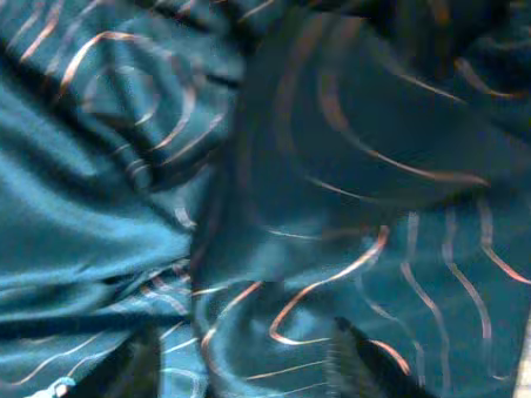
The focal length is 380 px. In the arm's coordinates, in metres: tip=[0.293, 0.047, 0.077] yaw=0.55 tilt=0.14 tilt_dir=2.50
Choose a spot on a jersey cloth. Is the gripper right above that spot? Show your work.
Jersey cloth: pixel (106, 176)
Where the gripper would land: (253, 228)
Gap right in the image ≈ -0.068 m
Gap up in the image ≈ 0.024 m
Image right, in the arm's axes = (cos(yaw), sin(yaw)) = (cos(0.55), sin(0.55)) = (0.853, 0.523)
Image up, in the arm's axes = (-sin(yaw), cos(yaw)) = (-0.523, 0.853)
Move = gap right * image right + gap up * image up = -0.068 * (0.853, 0.523) + 0.024 * (-0.523, 0.853) = (-0.071, -0.015) m
Target = tip + move = (0.293, 0.047) + (-0.071, -0.015) = (0.222, 0.032) m
Distance to move = sqrt((-0.071)^2 + (-0.015)^2) = 0.073 m
Lined up (within 0.02 m)? 0.073 >= 0.02, so no
